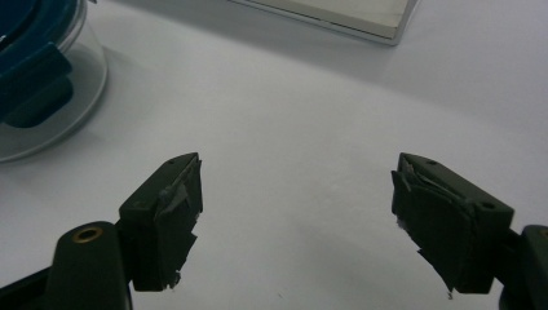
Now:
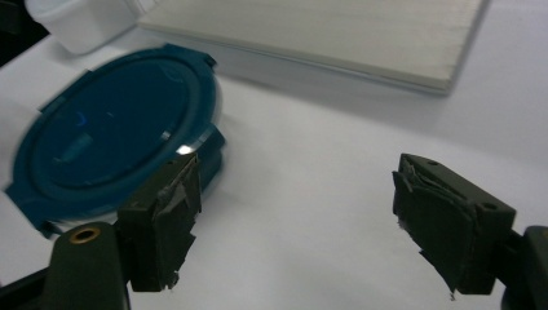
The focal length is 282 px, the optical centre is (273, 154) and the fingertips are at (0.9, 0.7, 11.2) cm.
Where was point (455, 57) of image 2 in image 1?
[404, 5]
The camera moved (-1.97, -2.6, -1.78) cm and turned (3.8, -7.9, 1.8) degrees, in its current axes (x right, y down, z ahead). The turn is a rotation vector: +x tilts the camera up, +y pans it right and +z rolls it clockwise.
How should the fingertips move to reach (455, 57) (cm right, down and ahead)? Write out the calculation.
Same point in image 1: (404, 5)
Lens distortion: small
With the camera's turn undone = (404, 5) rotated by (-3.8, 7.9, -1.8) degrees = (444, 13)
Shift in y = 13 - 57 = -44 px
Pixels from centre = 13 - 154 = -141 px
Depth = (focal length * move down - pixels from centre * move ahead) / shift = (282 * (-2.6) - (-141) * (-1.78)) / (-44) = (-733.2 - 250.98) / (-44) = -984.18 / (-44) = 22.4 cm
Right of the camera ≈ 14.6 cm
Down from the camera ≈ -7.8 cm
From the fingertips = (right, down, depth) - fingertips = (14.6, -7.8, 22.4) - (0.9, 0.7, 11.2) = (13.7, -8.5, 11.2) cm
Between the fingers? no
